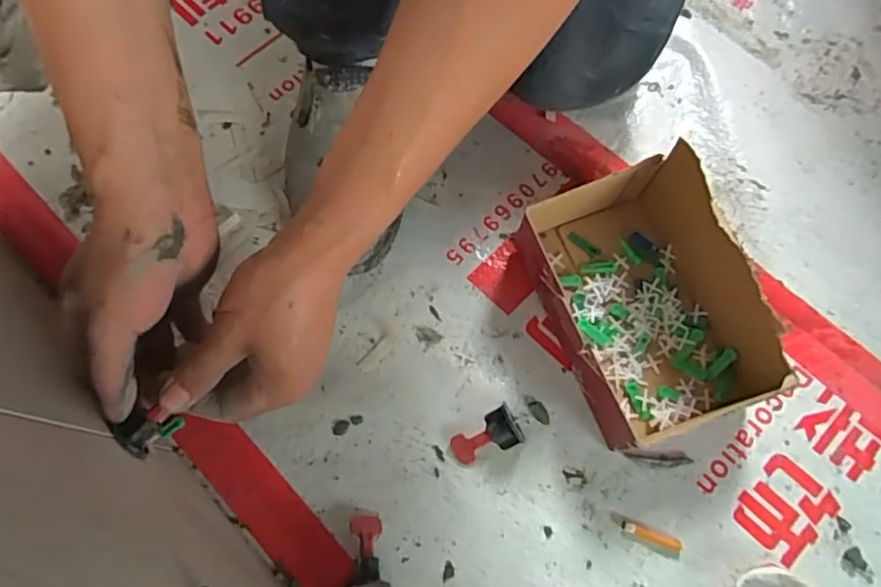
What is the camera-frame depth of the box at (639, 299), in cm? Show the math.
Edges: (559, 194), (681, 459)
Physical size parallel to the image plane ≈ 21.7 cm
Size in pixels = √((681 - 559)² + (459 - 194)²) = 292 px
Focal length ≈ 590 px
Distance from the camera = focal length · physical size / size in pixels = 590 · 21.7 / 292 = 43.8 cm
